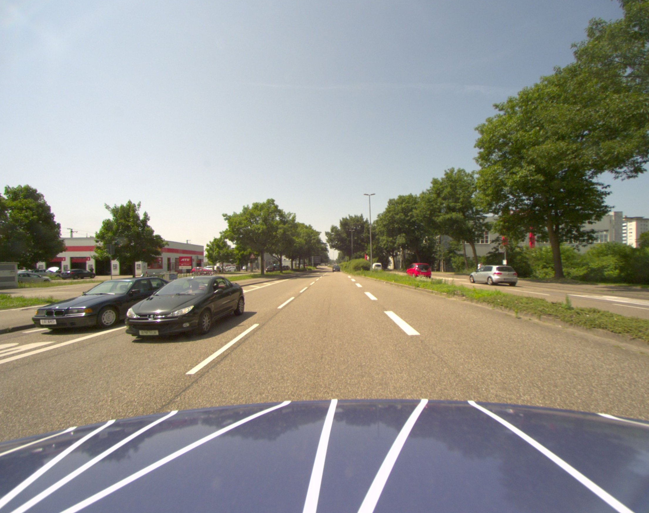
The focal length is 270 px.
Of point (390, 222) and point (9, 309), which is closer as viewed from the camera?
point (9, 309)

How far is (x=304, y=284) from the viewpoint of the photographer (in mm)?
22685

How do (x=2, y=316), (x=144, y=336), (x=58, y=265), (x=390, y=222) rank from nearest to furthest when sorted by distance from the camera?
(x=144, y=336)
(x=2, y=316)
(x=390, y=222)
(x=58, y=265)

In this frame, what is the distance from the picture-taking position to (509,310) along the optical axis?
24.1ft

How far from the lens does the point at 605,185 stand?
63.5ft

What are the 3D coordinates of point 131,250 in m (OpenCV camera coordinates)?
(-20.92, -0.54, 29.98)

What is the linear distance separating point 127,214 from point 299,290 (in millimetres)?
24182

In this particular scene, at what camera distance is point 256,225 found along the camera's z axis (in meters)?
40.9

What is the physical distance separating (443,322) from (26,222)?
34067 mm

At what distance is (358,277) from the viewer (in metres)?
30.7

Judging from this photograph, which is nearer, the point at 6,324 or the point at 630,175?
the point at 6,324

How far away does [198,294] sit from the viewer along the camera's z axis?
7127 millimetres

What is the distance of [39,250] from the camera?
27024 millimetres

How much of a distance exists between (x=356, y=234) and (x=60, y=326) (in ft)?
213

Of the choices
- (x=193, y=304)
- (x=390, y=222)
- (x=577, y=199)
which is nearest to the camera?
(x=193, y=304)

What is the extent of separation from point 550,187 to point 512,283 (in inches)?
283

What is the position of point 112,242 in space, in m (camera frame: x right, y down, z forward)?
(-22.56, -1.45, 29.53)

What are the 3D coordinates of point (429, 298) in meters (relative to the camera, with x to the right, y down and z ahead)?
(4.68, 1.90, 11.58)

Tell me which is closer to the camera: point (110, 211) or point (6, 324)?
point (6, 324)

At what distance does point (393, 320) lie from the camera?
7704 mm

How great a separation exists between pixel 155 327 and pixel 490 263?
39.8m

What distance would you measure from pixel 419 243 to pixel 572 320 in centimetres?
5208

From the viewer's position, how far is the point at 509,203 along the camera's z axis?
1001 inches
